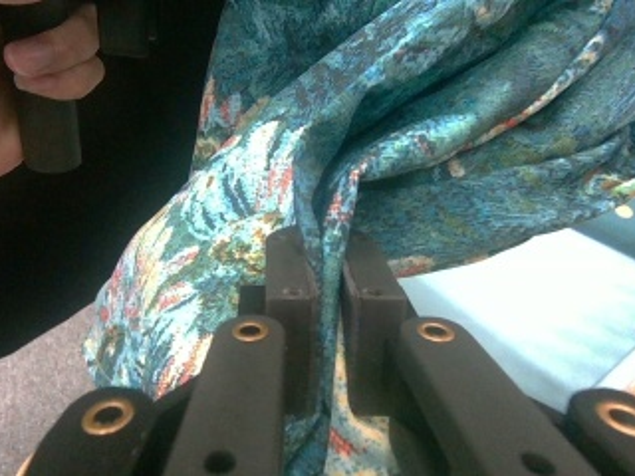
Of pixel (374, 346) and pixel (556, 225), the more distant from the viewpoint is pixel (556, 225).
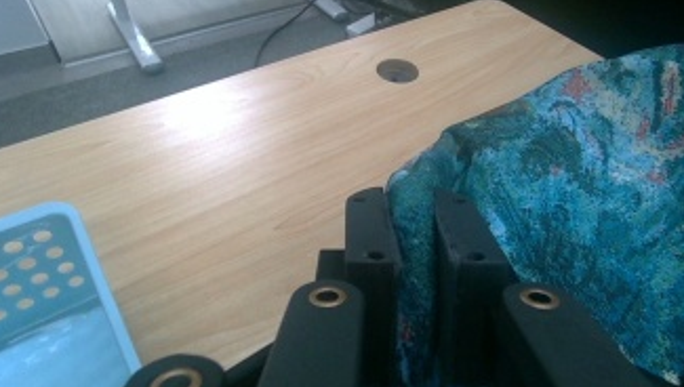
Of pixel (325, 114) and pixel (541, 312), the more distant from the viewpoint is pixel (325, 114).
